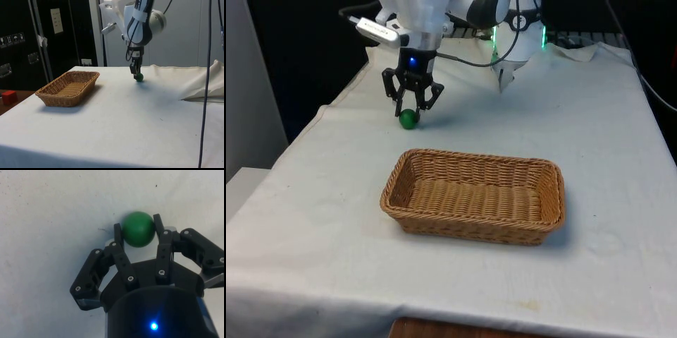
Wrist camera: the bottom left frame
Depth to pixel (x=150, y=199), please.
27.0 centimetres
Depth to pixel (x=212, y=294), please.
39.8 centimetres
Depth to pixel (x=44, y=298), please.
33.0 centimetres
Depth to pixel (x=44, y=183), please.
23.6 centimetres
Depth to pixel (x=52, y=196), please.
24.5 centimetres
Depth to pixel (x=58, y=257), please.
29.3 centimetres
